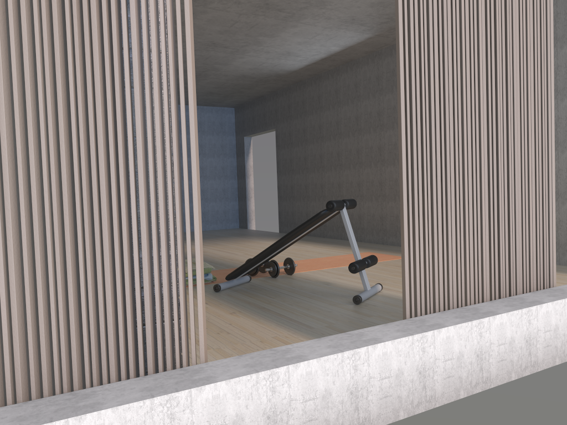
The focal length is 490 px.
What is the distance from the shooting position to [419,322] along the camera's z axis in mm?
2050

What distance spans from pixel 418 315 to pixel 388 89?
5.19 m

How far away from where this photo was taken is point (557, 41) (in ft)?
15.6

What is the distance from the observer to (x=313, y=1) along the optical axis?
505cm

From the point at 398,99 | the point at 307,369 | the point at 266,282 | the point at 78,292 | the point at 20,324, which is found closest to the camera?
the point at 20,324

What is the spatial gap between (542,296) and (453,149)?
882 millimetres

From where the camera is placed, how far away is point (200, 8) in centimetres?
512

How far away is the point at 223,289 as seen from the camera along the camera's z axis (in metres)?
4.17

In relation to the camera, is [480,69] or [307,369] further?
[480,69]

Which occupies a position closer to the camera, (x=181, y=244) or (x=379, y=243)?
(x=181, y=244)

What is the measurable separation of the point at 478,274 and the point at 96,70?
1903mm

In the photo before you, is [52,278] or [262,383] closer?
[52,278]

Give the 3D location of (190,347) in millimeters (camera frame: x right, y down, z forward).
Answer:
(-508, 733, 2671)

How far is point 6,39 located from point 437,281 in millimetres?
1888

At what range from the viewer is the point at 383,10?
537 centimetres

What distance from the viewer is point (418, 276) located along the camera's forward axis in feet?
7.13

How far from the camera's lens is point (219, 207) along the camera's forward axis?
36.5ft

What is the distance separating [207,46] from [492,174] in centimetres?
495

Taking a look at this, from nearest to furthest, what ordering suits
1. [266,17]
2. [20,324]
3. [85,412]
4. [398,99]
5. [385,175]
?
1. [85,412]
2. [20,324]
3. [398,99]
4. [266,17]
5. [385,175]

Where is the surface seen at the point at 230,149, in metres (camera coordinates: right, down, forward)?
(-1.22, -1.45, 11.23)

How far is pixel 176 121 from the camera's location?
1.64 meters

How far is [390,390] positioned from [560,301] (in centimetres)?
110

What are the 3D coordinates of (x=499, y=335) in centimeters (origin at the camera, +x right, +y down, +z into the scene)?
(94, 54, 214)
